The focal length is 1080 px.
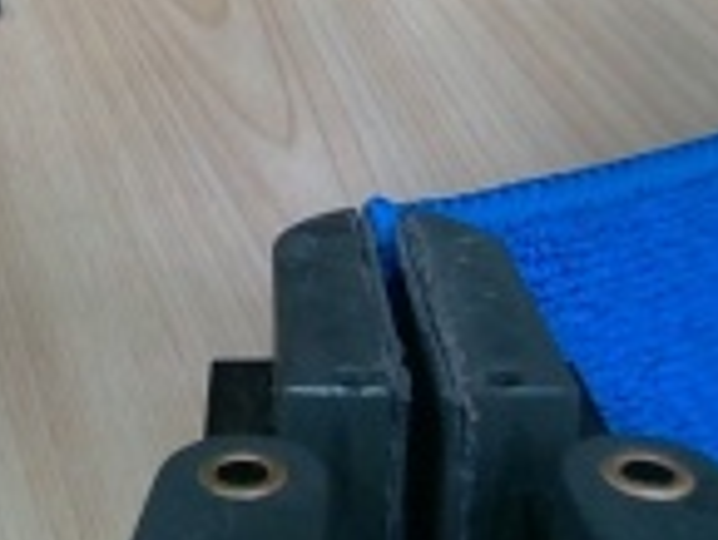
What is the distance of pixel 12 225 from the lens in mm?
204

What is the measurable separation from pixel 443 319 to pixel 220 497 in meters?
0.03

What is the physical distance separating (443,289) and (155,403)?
0.10 meters

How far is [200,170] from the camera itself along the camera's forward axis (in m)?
0.21

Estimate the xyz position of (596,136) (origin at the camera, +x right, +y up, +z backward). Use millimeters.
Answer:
(49, 28, -228)

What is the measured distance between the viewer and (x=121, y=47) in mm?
233

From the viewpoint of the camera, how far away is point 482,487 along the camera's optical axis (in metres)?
0.08

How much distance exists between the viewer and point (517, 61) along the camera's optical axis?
0.24m

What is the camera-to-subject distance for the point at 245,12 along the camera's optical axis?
0.24 metres

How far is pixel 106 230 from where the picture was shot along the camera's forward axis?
0.20m

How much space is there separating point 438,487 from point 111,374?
118 millimetres

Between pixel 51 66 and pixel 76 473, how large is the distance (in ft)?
0.31

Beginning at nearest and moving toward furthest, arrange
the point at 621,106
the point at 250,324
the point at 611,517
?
the point at 611,517 → the point at 250,324 → the point at 621,106

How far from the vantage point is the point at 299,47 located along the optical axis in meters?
0.24

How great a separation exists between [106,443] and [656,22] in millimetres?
156

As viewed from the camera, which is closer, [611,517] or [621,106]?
[611,517]

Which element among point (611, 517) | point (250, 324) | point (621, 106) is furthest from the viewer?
point (621, 106)

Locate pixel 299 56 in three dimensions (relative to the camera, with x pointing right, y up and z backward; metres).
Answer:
(-0.013, 0.047, -0.236)

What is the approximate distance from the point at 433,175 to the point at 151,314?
6.4cm

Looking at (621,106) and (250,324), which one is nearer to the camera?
(250,324)

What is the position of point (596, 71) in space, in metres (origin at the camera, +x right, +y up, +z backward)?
(0.052, 0.044, -0.239)

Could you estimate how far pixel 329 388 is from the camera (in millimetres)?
76
